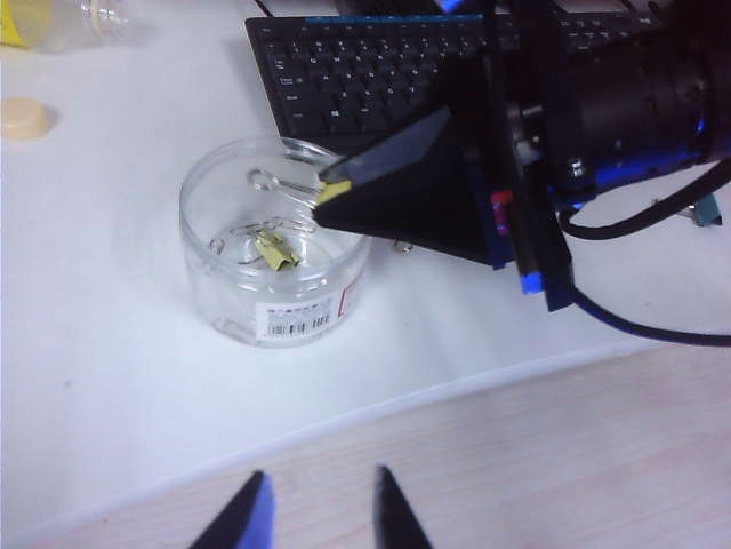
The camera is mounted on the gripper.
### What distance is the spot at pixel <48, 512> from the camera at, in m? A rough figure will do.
Maybe 0.22 m.

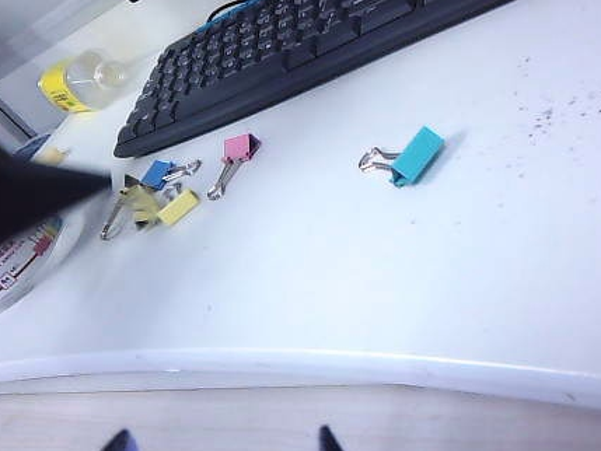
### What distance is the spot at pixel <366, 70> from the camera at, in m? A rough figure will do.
Maybe 0.39 m.

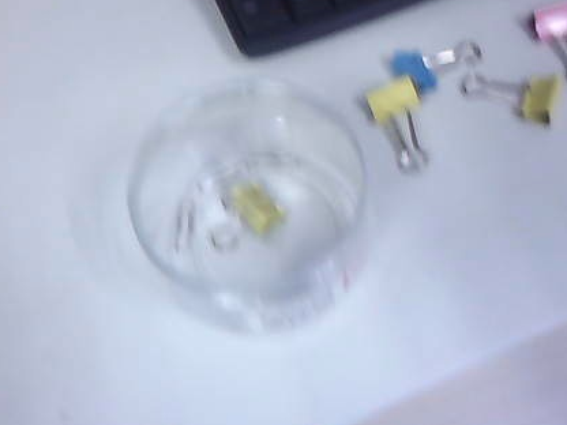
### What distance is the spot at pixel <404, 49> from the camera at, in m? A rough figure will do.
Maybe 0.35 m.

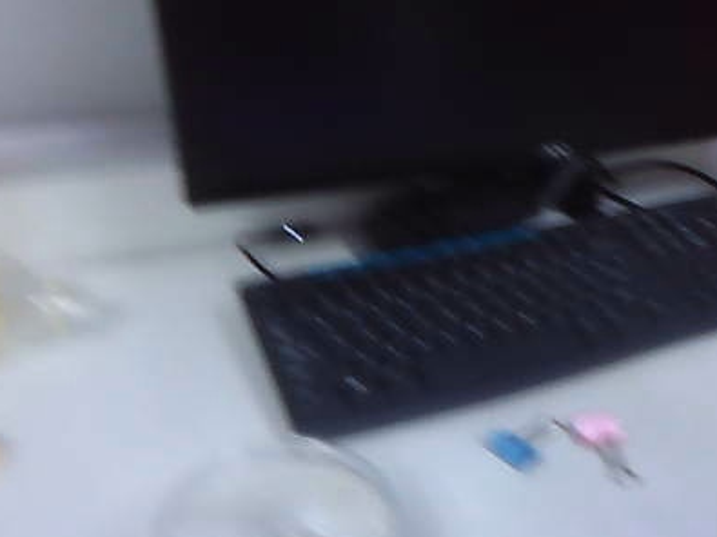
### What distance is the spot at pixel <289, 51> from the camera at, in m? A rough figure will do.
Maybe 0.52 m.

